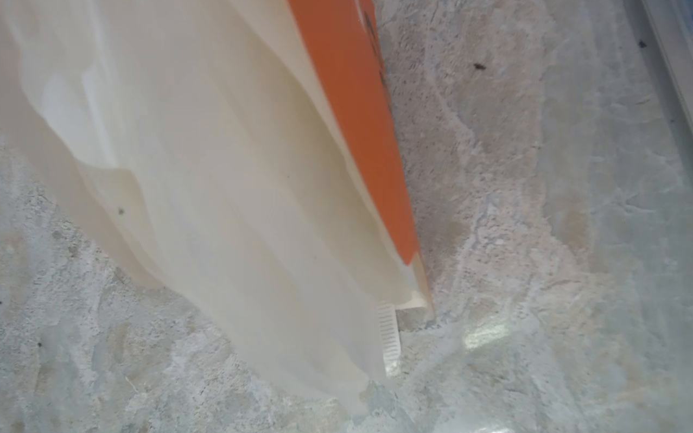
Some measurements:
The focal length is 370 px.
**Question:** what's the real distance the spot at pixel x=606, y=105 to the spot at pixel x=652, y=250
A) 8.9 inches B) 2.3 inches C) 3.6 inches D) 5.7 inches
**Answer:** B) 2.3 inches

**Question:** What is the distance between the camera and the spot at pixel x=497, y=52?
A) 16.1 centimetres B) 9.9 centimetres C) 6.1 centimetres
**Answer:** A) 16.1 centimetres

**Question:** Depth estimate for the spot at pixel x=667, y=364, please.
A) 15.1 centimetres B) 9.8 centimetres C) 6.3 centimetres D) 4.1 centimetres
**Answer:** A) 15.1 centimetres

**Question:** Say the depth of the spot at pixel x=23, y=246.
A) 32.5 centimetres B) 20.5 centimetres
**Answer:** B) 20.5 centimetres

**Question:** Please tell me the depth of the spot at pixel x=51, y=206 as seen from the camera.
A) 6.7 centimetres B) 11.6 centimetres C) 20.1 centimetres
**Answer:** C) 20.1 centimetres

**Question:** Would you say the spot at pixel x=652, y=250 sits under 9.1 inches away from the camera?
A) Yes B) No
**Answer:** A) Yes

